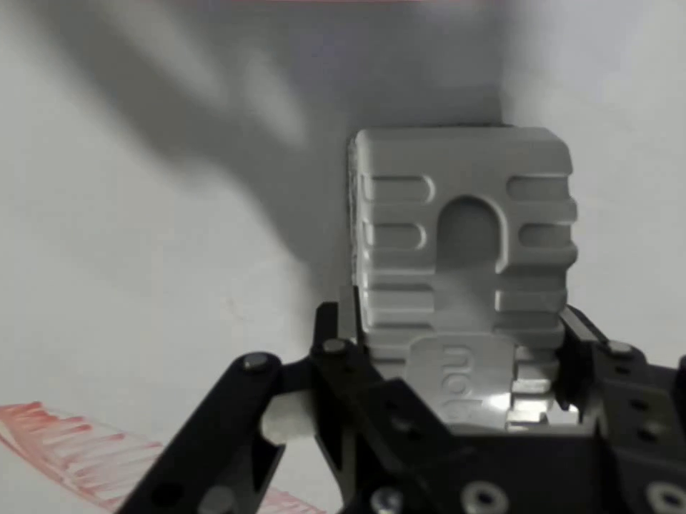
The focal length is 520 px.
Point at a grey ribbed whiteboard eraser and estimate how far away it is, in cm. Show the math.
Pixel: (463, 208)
Opposite edges: (463, 127), (463, 422)
Span in the image = 422 - 127 = 295 px
Physical span ≈ 8.2 cm
Depth = focal length * physical span / span in the image = 520 * 8.2 / 295 = 14.5 cm
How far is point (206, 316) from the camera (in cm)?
19.9
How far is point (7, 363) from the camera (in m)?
0.203
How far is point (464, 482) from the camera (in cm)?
7.7
